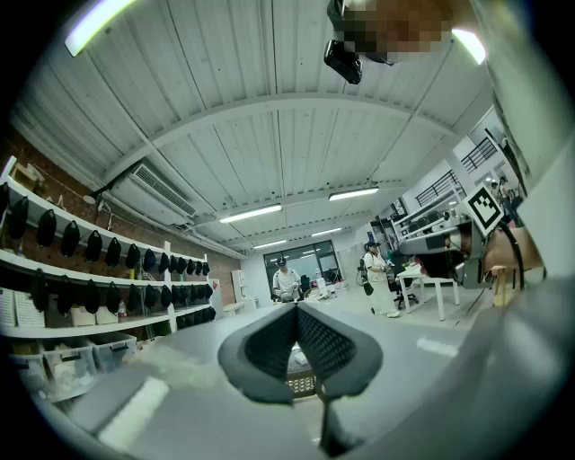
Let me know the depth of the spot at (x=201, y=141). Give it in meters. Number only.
1.225
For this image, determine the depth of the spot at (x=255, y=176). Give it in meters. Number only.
2.061
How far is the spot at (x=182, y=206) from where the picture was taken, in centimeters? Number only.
182.4
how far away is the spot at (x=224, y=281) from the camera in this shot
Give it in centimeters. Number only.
407.1
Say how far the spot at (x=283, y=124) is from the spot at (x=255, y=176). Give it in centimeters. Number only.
95.0
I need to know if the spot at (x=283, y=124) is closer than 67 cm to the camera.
No.
